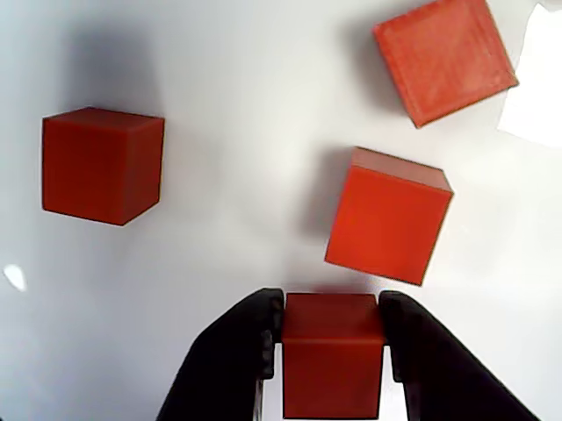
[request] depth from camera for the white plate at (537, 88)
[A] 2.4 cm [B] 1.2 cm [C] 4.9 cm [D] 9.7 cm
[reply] [D] 9.7 cm
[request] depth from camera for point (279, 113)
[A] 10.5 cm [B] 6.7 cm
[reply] [A] 10.5 cm
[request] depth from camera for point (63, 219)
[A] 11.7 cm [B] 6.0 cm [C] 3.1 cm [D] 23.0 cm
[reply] [A] 11.7 cm
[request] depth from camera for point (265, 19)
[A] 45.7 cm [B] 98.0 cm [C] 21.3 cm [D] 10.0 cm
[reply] [D] 10.0 cm
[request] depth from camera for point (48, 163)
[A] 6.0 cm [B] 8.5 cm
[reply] [B] 8.5 cm
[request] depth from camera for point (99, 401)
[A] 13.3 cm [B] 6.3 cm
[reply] [A] 13.3 cm
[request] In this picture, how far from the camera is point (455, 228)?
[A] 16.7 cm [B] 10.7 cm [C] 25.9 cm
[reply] [B] 10.7 cm
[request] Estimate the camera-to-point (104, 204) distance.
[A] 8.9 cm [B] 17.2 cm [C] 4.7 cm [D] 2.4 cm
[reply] [A] 8.9 cm
